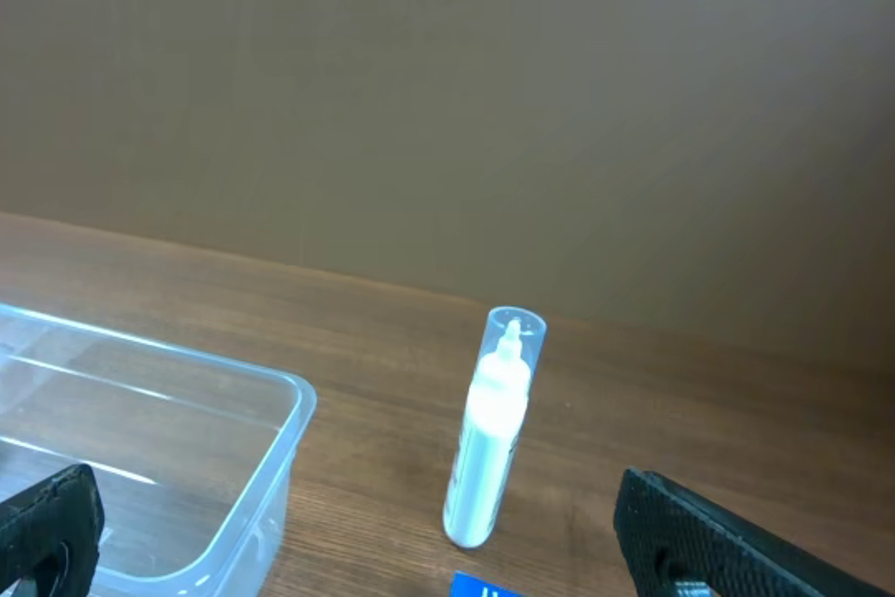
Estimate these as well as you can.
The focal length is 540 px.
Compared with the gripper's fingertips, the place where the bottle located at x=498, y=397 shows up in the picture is higher.
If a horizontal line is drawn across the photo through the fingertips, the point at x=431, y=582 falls below it.
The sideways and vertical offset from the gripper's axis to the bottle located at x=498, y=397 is 6.2 centimetres to the right and 8.8 centimetres down.
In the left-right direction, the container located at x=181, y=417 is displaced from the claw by 11.1 centimetres to the left.
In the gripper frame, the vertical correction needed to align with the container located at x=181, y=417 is 11.9 centimetres down.
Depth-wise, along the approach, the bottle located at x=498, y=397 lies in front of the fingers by 15.5 centimetres.
